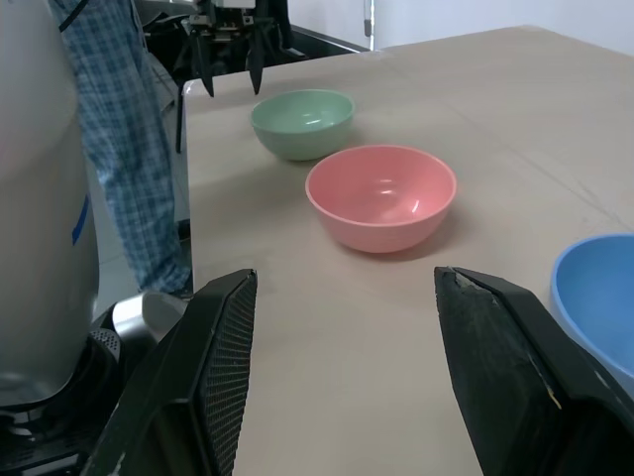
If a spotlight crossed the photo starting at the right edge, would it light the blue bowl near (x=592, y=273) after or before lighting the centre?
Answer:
Before.
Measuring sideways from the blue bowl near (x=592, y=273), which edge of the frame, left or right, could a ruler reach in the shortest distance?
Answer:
Right.
